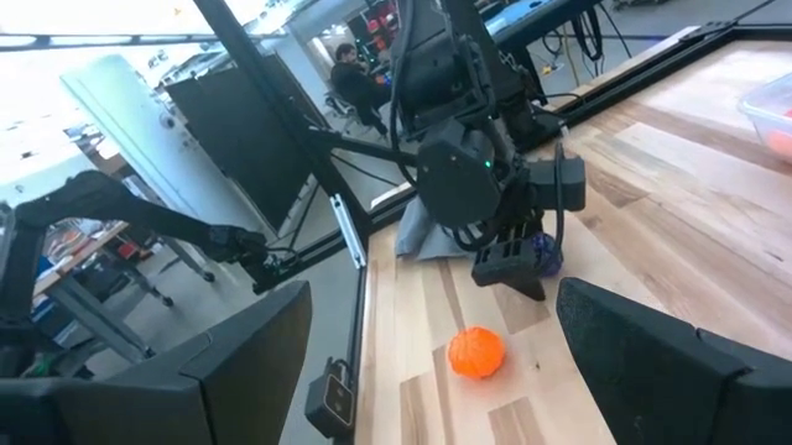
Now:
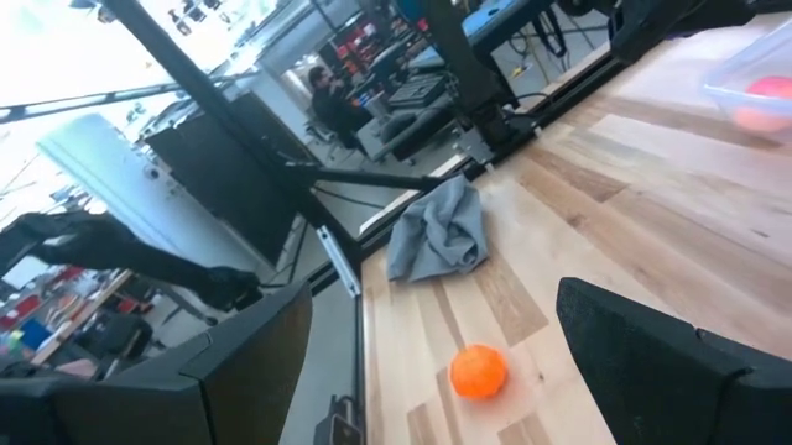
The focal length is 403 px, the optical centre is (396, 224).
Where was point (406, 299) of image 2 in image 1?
[411, 276]
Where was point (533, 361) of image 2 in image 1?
[532, 350]
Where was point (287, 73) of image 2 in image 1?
[314, 41]
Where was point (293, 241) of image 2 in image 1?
[299, 209]
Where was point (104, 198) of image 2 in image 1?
[117, 140]
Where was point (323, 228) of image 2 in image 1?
[337, 196]
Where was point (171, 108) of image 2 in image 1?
[194, 59]
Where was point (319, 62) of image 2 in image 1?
[348, 34]
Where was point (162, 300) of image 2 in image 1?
[162, 250]
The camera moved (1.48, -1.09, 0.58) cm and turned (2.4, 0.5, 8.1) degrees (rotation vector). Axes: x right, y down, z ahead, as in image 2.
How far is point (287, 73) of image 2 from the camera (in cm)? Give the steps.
In image 1: (314, 41)
Lens distortion: small
Without the rotation = (314, 41) rotated by (-2.4, -0.5, -8.1) degrees = (288, 74)
Shift in x = 288 − 287 = 1 px, too small to triangulate
Depth ≈ 492.2 cm
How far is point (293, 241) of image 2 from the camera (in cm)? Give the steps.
In image 1: (299, 209)
Lens distortion: small
Without the rotation = (299, 209) rotated by (-2.4, -0.5, -8.1) degrees = (295, 240)
Shift in x = 295 − 293 = 2 px, too small to triangulate
Depth ≈ 456.4 cm
